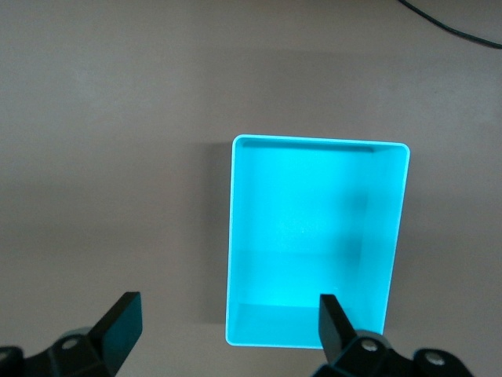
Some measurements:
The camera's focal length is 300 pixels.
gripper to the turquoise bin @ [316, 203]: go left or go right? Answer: My answer: right.
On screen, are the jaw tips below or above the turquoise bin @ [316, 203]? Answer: The jaw tips appear below the turquoise bin @ [316, 203] in the picture.
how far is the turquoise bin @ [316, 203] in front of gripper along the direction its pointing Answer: 35.0 centimeters ahead.
